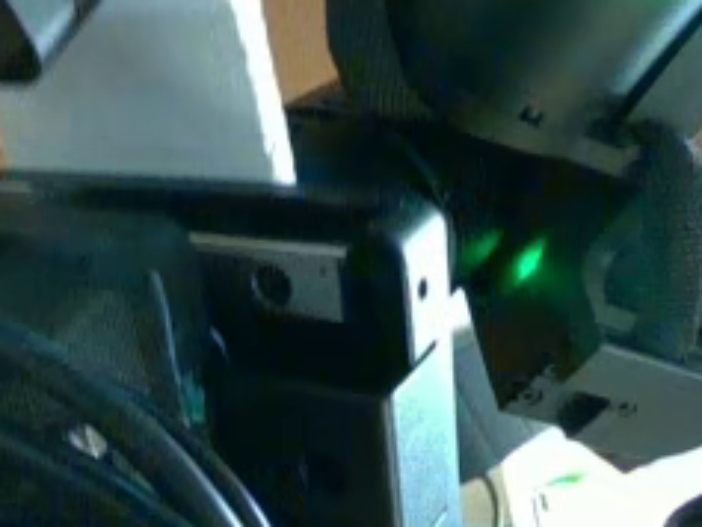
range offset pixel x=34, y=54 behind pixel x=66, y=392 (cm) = 2.1
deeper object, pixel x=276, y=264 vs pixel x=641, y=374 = pixel x=641, y=374
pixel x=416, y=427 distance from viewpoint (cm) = 13.1
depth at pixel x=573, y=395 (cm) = 21.9
